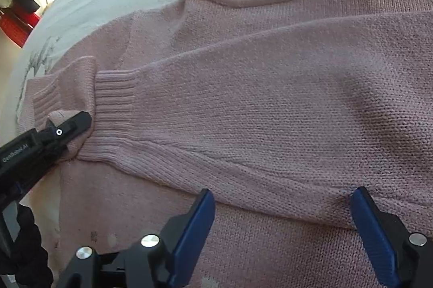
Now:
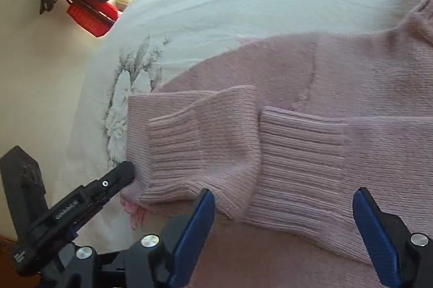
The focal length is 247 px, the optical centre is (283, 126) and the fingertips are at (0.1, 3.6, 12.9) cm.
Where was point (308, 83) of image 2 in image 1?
[125, 48]
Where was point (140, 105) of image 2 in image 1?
[33, 85]
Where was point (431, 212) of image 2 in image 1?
[186, 125]
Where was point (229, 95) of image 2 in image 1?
[76, 63]
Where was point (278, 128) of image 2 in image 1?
[103, 84]
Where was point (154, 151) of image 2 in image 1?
[36, 117]
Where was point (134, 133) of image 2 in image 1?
[26, 107]
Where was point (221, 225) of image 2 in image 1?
[66, 162]
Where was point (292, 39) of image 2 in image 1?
[121, 19]
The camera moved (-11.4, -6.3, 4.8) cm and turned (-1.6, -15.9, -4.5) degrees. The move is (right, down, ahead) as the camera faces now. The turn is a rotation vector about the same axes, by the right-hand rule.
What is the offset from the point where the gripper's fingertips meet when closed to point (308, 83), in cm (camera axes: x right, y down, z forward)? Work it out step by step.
In image 1: (125, 48)
Lens distortion: too large to triangulate
Estimated depth ~ 19.3 cm
Right of the camera = (x - centre x) * depth / focal length = (308 - 283) * 19.3 / 247 = 2.0 cm
Down from the camera = (y - centre y) * depth / focal length = (83 - 126) * 19.3 / 247 = -3.4 cm
Offset = (right, down, depth) - fingertips = (2.0, -3.4, 19.3) - (0.1, 3.6, 12.9) = (1.9, -7.0, 6.4) cm
Would closing now pinch that exact spot? no
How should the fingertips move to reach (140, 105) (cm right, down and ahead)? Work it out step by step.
In image 1: (33, 85)
Lens distortion: too large to triangulate
Estimated depth ~ 24.9 cm
Right of the camera ~ -16.4 cm
Down from the camera ~ -2.4 cm
Offset = (right, down, depth) - fingertips = (-16.4, -2.4, 24.9) - (0.1, 3.6, 12.9) = (-16.5, -6.0, 12.0) cm
Would closing now pinch that exact spot? no
